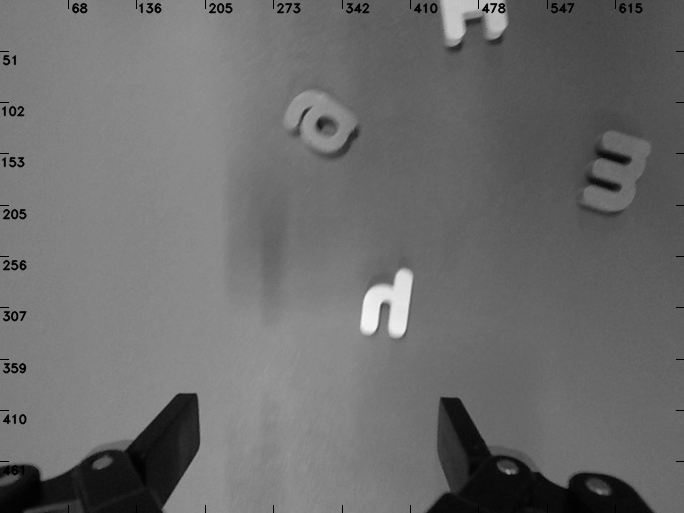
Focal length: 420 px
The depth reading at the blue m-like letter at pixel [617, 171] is 20cm.
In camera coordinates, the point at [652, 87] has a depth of 20cm.
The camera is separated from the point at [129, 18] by 21cm.
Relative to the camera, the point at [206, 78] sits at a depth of 21cm.
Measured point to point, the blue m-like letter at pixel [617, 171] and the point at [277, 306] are 18cm apart.
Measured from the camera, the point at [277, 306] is 22cm away.
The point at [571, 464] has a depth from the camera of 22cm.
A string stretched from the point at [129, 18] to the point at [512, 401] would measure 28cm.
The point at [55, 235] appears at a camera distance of 22cm.
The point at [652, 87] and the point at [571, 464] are 20cm apart.
